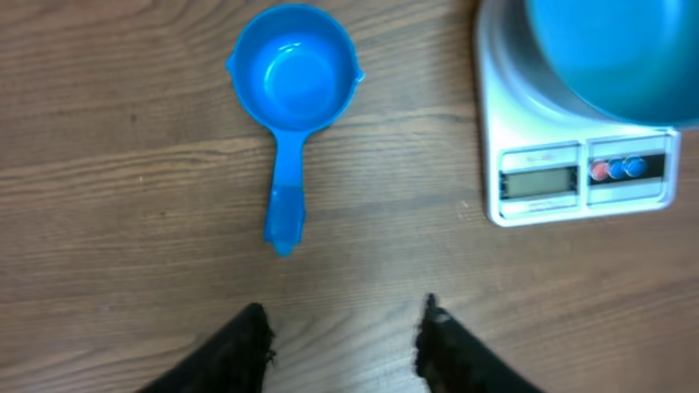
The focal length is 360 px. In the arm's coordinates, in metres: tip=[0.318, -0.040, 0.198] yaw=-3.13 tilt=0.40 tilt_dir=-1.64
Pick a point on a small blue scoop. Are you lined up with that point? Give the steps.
Small blue scoop: at (292, 64)
Spot straight below the gripper: (341, 222)
Offset right in the image ≈ -0.041 m
Offset up in the image ≈ 0.127 m
Image right, in the arm's axes = (cos(yaw), sin(yaw)) = (cos(-3.13), sin(-3.13)) = (-1.000, -0.012)
Image up, in the arm's axes = (-sin(yaw), cos(yaw)) = (0.012, -1.000)
Move = offset right · image right + offset up · image up = -0.041 · (-1.000, -0.012) + 0.127 · (0.012, -1.000) = (0.043, -0.127) m
Goal = tip + move = (0.318, -0.040) + (0.043, -0.127) = (0.361, -0.167) m
Length of the move = √(0.043² + (-0.127)²) = 0.134 m
Lined up (within 0.02 m)? 0.134 ≥ 0.02, so no
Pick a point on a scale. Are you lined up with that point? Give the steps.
Scale: at (579, 165)
Spot straight below the gripper: (341, 222)
Offset right in the image ≈ 0.190 m
Offset up in the image ≈ 0.050 m
Image right, in the arm's axes = (cos(yaw), sin(yaw)) = (cos(-3.13), sin(-3.13)) = (-1.000, -0.012)
Image up, in the arm's axes = (-sin(yaw), cos(yaw)) = (0.012, -1.000)
Move = offset right · image right + offset up · image up = 0.190 · (-1.000, -0.012) + 0.050 · (0.012, -1.000) = (-0.189, -0.052) m
Goal = tip + move = (0.318, -0.040) + (-0.189, -0.052) = (0.129, -0.092) m
Length of the move = √((-0.189)² + (-0.052)²) = 0.196 m
Lined up (within 0.02 m)? 0.196 ≥ 0.02, so no
